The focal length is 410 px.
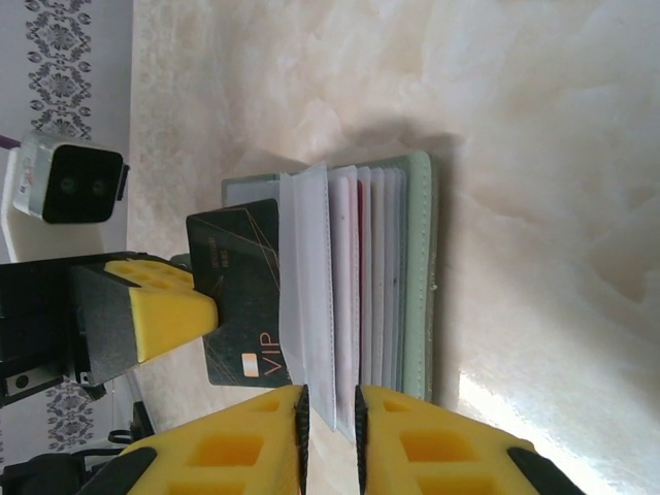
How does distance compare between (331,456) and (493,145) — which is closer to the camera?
(493,145)

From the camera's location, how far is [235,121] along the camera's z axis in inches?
10.14

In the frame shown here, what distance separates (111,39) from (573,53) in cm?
63.6

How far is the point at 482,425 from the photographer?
0.230ft

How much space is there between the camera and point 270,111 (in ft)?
0.724

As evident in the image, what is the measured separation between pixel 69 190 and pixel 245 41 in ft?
0.428

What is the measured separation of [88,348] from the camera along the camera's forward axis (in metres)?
0.201

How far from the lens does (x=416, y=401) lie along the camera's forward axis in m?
0.080

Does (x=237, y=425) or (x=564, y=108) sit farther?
(x=564, y=108)

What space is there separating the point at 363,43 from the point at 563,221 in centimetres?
10.3

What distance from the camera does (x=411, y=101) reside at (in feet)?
0.459

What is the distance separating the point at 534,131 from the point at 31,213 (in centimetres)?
21.8

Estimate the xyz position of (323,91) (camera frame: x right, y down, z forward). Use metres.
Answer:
(-0.003, -0.072, 0.180)

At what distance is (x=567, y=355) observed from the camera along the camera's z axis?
0.102m

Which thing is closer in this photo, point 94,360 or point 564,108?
point 564,108

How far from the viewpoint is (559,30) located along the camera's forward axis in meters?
0.100

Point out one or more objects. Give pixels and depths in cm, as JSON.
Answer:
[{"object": "black credit card", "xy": [242, 295], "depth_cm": 18.8}]

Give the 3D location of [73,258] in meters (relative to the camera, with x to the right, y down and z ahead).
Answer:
(-0.134, 0.003, 0.210)
